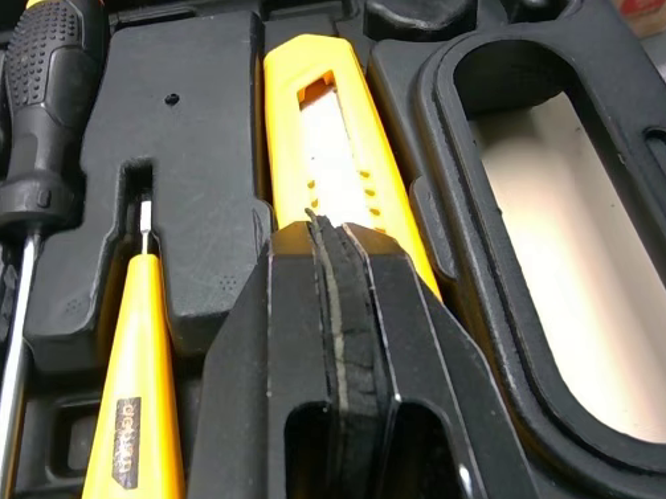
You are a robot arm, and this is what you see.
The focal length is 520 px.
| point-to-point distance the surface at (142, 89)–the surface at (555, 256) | 11.0 centimetres |
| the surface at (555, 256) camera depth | 13.1 centimetres |
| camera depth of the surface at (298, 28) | 15.3 centimetres |
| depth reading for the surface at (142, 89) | 12.6 centimetres |
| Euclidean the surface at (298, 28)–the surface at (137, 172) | 7.0 centimetres |
